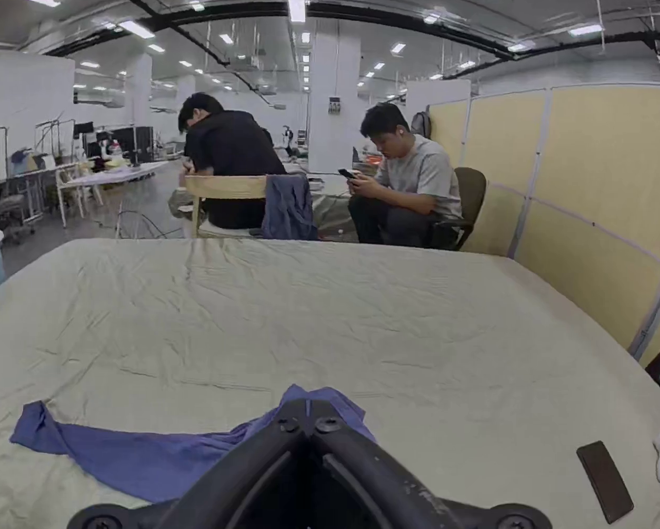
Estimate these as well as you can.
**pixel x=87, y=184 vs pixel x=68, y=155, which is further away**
Pixel x=68, y=155

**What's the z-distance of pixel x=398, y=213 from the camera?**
1.37 m

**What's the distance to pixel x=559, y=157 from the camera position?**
1.21 m

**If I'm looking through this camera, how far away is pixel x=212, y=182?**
1.11 m

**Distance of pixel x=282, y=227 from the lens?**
1.19 m

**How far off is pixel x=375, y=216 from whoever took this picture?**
1.68 m

